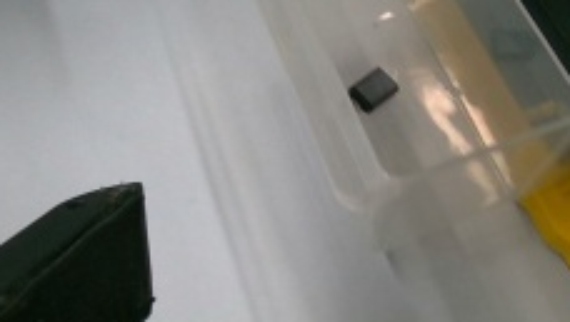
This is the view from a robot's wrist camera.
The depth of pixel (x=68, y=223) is 0.079 m.
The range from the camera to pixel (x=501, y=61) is 0.196 m.
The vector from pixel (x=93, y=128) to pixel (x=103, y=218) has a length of 0.205 m.
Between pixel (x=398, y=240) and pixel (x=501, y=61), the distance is 0.084 m.
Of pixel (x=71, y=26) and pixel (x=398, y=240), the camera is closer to pixel (x=398, y=240).
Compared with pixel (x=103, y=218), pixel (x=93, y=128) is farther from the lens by 0.193 m.
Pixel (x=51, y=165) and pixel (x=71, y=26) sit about 0.080 m from each other.
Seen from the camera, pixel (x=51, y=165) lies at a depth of 0.266 m.
